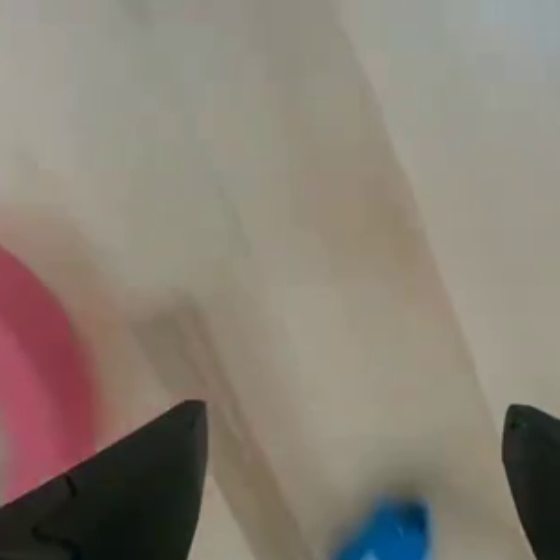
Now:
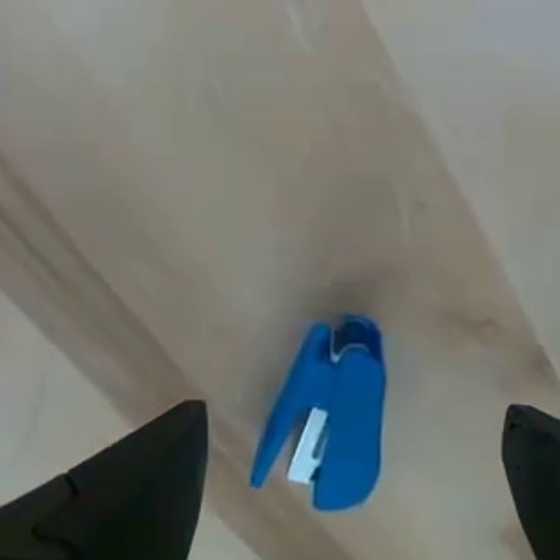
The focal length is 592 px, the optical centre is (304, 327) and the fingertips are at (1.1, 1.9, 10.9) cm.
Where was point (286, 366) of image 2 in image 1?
[359, 526]
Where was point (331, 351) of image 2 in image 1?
[396, 525]
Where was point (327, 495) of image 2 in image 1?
out of view
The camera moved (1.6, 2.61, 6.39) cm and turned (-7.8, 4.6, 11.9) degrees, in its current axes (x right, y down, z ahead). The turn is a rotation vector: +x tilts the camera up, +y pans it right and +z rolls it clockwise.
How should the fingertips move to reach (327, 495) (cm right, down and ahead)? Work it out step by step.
In image 1: out of view, so can't triangulate
Depth by eye ~ 11.7 cm
Right of the camera = (x - centre x) * depth / focal length = (327 - 304) * 11.7 / 592 = 0.5 cm
Down from the camera = (y - centre y) * depth / focal length = (495 - 327) * 11.7 / 592 = 3.3 cm
Offset = (right, down, depth) - fingertips = (0.5, 3.3, 11.7) - (1.1, 1.9, 10.9) = (-0.6, 1.4, 0.8) cm
If I closed now, would that point be between the fingertips? maybe
